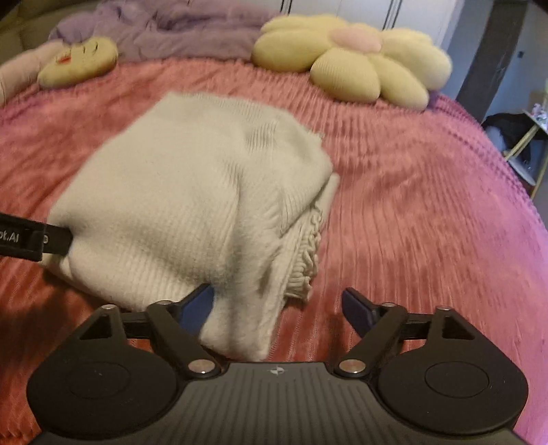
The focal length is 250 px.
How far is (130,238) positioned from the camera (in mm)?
126

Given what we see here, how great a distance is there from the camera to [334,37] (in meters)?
0.52

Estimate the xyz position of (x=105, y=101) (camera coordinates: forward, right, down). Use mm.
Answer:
(330, -299, -225)

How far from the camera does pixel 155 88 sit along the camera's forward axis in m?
0.39

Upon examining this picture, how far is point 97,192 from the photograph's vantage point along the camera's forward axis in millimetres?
136

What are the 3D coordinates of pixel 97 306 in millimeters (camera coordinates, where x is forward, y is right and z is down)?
(135, -121, 52)

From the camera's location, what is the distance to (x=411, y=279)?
19.1 cm

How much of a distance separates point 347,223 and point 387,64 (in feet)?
1.68

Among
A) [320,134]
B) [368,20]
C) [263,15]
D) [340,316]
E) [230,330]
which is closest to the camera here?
[230,330]

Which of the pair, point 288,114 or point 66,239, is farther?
point 288,114

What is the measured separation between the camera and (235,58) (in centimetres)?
53.0

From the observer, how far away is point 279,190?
0.495 ft

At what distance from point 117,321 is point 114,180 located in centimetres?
11.6

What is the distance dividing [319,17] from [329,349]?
83.0cm

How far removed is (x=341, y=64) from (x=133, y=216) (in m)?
0.52

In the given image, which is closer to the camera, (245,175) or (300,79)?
(245,175)

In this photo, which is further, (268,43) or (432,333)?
(268,43)

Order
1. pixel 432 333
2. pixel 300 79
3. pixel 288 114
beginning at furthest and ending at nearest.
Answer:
pixel 300 79 → pixel 288 114 → pixel 432 333

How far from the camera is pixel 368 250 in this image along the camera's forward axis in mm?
207

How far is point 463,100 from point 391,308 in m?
3.87

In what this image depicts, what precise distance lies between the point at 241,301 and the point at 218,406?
7.5 centimetres

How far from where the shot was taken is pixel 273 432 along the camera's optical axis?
0.04 m

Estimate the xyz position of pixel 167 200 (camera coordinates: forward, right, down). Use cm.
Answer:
(14.4, -6.5, -1.8)
